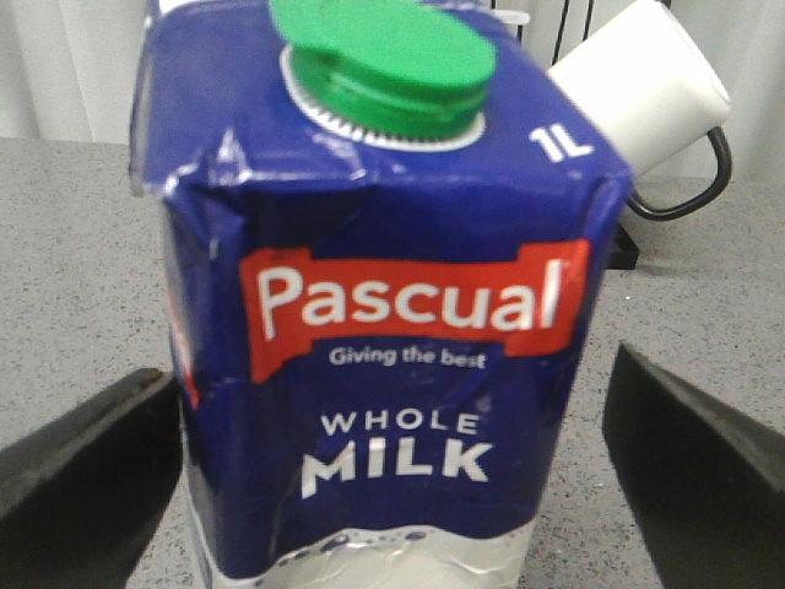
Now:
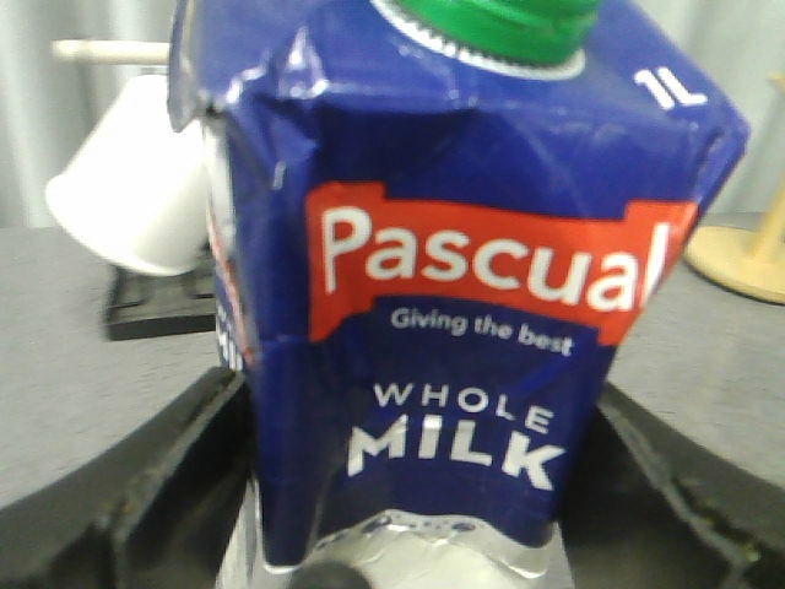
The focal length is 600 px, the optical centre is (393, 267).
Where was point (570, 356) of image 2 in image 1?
moved
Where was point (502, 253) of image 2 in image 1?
moved
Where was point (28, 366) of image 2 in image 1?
hidden
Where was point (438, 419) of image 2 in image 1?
moved
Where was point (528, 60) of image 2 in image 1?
moved
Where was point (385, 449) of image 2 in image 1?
moved
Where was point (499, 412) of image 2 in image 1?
moved
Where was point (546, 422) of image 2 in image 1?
moved
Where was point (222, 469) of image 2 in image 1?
on the gripper
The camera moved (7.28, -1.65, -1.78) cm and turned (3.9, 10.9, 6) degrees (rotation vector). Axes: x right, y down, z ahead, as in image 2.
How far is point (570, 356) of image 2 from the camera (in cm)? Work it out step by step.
In image 1: it moved, so can't triangulate
Estimated depth ≈ 7.9 cm
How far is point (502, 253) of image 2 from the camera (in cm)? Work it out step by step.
In image 1: it moved, so can't triangulate
Estimated depth ≈ 6.9 cm
